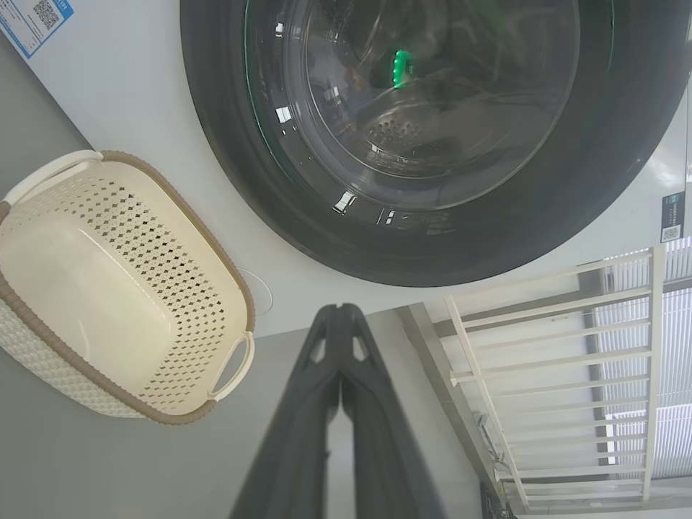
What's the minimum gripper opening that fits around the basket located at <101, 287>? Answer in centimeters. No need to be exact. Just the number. 29
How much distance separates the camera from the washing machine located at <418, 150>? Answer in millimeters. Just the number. 430
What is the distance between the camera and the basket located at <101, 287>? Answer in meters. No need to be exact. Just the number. 0.46
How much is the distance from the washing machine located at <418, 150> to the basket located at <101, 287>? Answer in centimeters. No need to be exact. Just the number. 45
